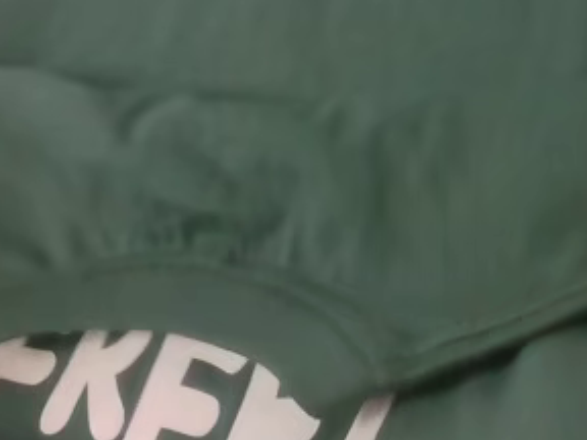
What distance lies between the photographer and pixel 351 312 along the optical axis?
342 mm

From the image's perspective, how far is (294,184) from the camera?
0.374 m

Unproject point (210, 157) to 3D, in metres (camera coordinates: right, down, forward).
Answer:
(-0.027, -0.020, 0.401)

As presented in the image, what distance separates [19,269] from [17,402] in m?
0.051

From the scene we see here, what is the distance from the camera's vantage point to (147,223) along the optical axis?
1.346 feet

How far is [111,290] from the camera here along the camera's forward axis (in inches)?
16.02

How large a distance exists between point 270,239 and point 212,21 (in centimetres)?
10.6

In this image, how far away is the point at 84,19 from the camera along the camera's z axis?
0.499 m

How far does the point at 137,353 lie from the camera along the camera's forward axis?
0.388m

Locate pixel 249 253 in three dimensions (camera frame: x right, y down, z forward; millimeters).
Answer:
(-13, 10, 377)

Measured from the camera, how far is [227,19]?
0.438 metres

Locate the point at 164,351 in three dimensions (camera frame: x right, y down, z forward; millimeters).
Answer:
(-39, 39, 381)

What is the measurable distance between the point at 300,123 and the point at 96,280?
0.289 feet

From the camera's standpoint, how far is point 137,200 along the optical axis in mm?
417

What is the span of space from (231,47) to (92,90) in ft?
0.216

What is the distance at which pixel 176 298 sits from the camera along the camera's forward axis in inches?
15.26

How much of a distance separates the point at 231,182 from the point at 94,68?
11.2cm
